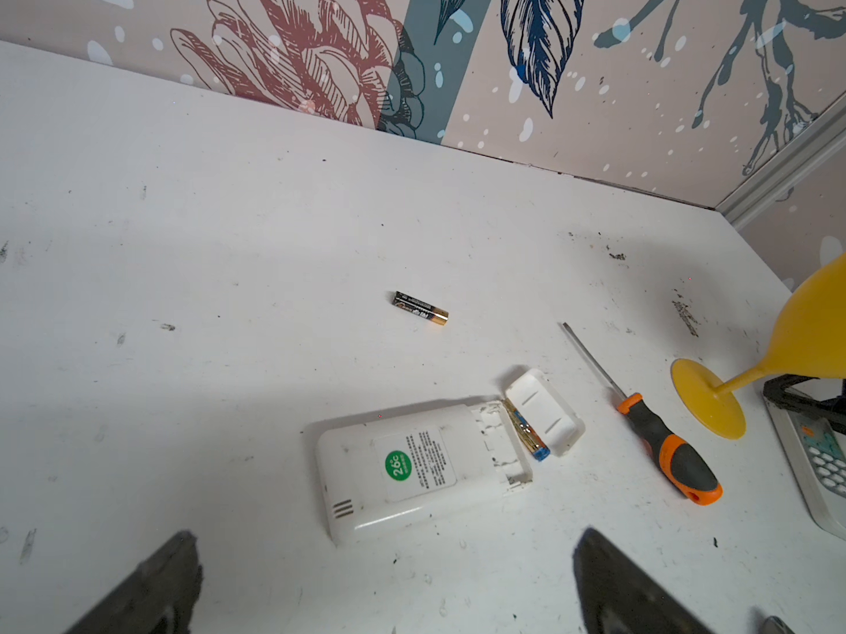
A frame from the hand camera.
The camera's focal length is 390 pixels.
Question: Which direction, right or left, would a robot push the orange-and-black screwdriver at 673,451 to get it to the cover at 546,411?
Answer: left

Question: Suppose the gripper doesn't move. Would the face-down white remote at 402,466 need to move left to come in line with it?
Answer: yep

